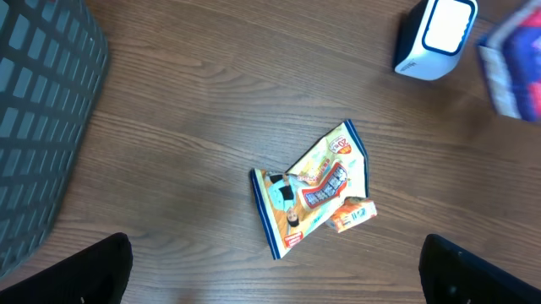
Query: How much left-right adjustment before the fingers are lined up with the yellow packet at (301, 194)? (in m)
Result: 0.045 m right
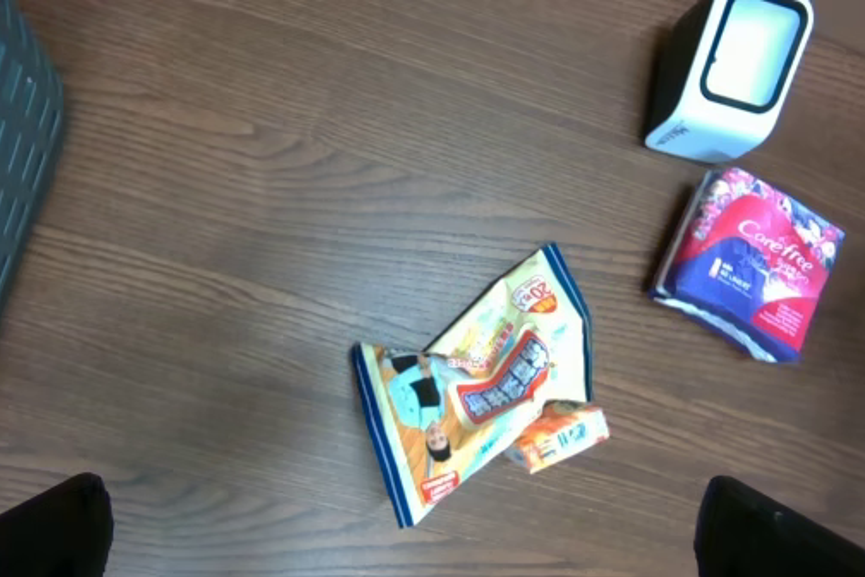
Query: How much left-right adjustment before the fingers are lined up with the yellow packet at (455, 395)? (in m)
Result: 0.045 m right
